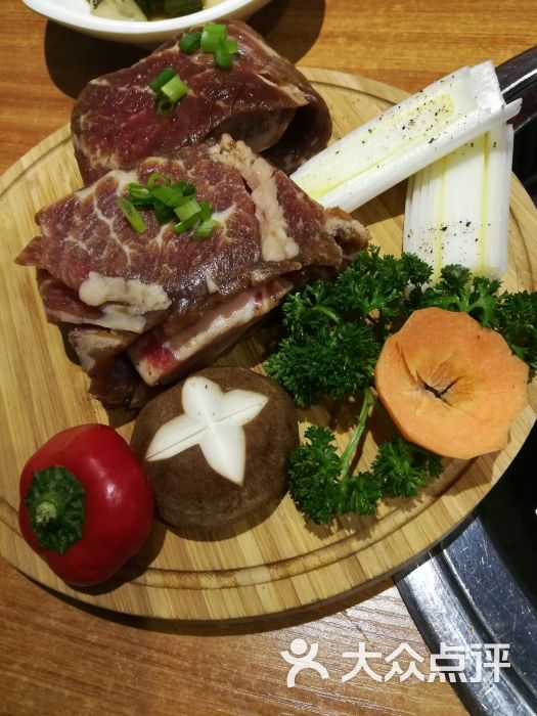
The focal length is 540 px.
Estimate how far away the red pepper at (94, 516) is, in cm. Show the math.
Edge pixels: (86, 424), (86, 587)
Physical span ≈ 5.1 cm
Span in the image = 587 − 424 = 163 px
Distance from the camera = focal length × physical span / span in the image = 540 × 5.1 / 163 = 16.9 cm
